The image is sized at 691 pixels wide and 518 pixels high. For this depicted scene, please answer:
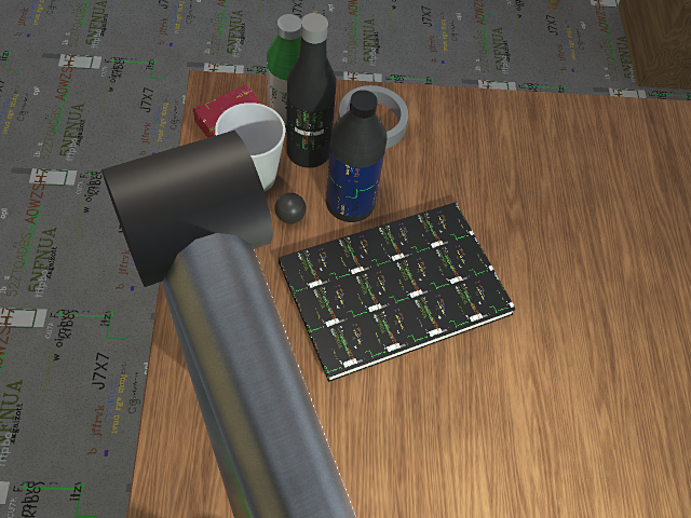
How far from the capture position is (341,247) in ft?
3.265

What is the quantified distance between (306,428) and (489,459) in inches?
22.90

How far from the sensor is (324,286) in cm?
96.6

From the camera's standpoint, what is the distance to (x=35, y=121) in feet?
6.447

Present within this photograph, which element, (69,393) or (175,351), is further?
(69,393)

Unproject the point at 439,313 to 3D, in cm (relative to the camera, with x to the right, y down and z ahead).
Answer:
(11.5, 6.6, 95.8)

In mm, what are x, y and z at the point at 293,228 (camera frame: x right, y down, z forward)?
(-67, -40, 1022)

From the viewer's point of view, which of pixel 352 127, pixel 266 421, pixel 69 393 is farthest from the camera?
pixel 69 393

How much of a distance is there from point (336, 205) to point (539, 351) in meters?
0.311

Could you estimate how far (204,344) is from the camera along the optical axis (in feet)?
1.163

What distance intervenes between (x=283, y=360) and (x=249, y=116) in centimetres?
69.5

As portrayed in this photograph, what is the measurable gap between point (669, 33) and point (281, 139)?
1.439m

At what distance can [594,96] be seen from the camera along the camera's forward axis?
1.175 metres

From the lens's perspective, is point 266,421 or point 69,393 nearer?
point 266,421

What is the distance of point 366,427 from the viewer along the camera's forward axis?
2.940 feet

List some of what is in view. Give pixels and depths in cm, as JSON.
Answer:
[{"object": "ball", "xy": [290, 207], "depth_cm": 99.3}, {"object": "book", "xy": [393, 289], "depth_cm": 97.0}, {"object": "bottle", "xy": [311, 96], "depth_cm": 95.0}, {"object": "cup", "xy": [257, 136], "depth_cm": 103.6}]

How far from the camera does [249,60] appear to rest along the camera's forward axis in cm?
211.5

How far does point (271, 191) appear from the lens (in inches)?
41.25
